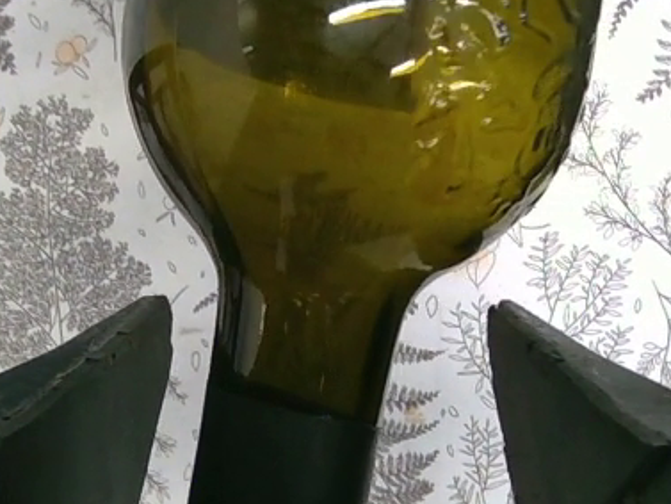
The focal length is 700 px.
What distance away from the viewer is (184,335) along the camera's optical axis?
1.042 ft

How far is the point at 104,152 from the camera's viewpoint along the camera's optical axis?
0.319 metres

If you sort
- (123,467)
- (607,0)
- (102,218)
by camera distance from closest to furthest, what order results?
1. (123,467)
2. (607,0)
3. (102,218)

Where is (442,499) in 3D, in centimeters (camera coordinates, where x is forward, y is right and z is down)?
(30.3, 4.6, 10.7)

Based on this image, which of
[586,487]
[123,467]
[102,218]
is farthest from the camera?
[102,218]

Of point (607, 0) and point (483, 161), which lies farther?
point (607, 0)

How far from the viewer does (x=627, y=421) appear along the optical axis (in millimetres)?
85

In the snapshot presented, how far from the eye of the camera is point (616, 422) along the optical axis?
0.086 meters

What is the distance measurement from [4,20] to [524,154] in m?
0.301

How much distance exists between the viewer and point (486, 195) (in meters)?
0.107

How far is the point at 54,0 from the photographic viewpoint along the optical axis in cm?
31.9

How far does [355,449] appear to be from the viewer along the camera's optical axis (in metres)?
0.117

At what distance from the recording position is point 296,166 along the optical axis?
0.101 m

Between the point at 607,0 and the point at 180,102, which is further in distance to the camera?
the point at 607,0

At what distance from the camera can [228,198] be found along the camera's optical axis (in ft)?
0.347

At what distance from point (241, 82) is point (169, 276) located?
22.9cm

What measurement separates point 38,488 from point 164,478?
0.251m

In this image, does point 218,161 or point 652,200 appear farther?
point 652,200

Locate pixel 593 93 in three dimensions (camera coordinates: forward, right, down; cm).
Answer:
(28.5, 10.7, -6.6)

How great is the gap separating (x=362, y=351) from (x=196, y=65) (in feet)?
0.171

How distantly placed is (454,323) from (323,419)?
0.192 m

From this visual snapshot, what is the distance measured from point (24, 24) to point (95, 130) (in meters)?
0.063

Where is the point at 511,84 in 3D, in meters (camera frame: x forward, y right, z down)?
(0.102, 0.026, -0.025)
